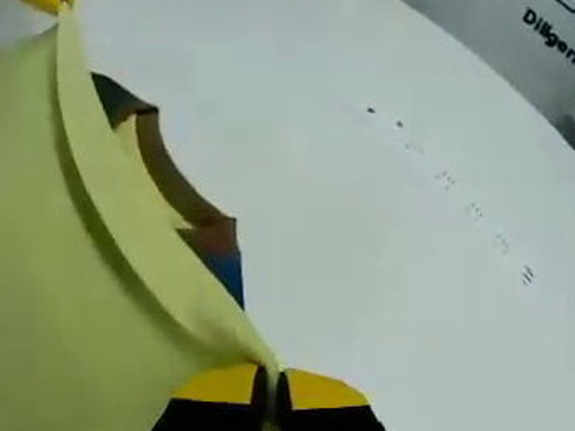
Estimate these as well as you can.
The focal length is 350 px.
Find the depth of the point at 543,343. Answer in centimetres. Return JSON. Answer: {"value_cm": 22.9}
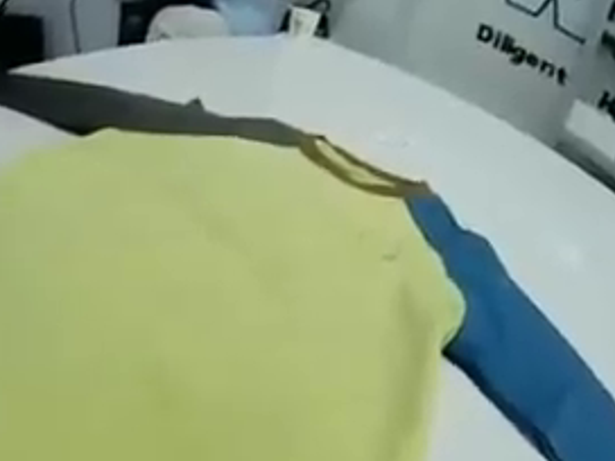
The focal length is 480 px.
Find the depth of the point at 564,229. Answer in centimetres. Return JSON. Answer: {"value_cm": 58.5}
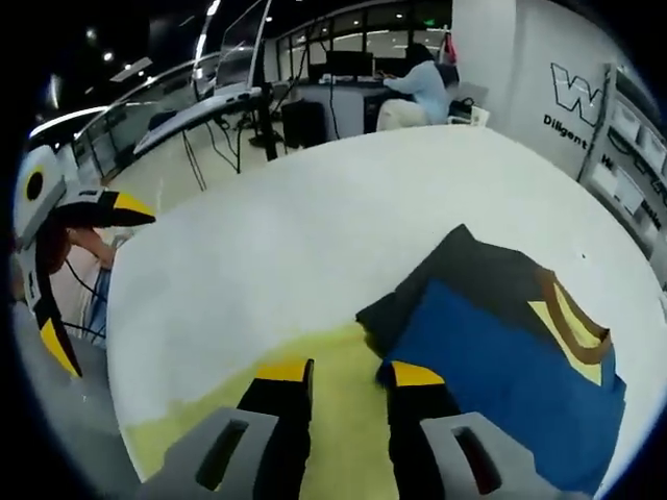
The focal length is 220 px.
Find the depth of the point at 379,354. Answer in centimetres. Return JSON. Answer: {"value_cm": 13.4}
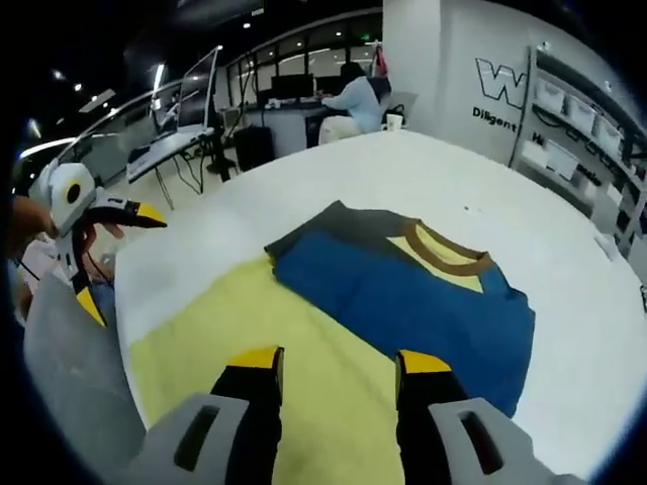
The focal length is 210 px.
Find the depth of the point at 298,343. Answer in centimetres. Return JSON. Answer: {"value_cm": 18.6}
